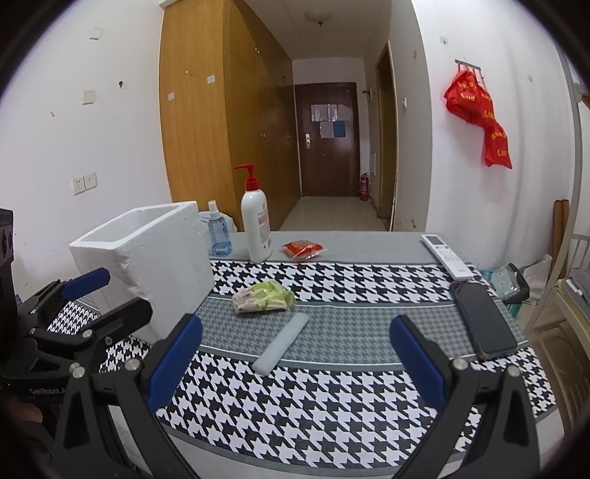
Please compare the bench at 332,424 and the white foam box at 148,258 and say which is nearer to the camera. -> It looks like the bench is nearer.
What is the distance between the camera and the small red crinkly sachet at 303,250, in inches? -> Approximately 17.4 inches.
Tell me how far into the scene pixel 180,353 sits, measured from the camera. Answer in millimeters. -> I'd estimate 81 millimeters.
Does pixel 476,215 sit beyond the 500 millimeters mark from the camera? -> Yes
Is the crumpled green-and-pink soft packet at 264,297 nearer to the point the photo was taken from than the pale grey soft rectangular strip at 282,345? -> No
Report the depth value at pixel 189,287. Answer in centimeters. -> About 31.4 centimeters.
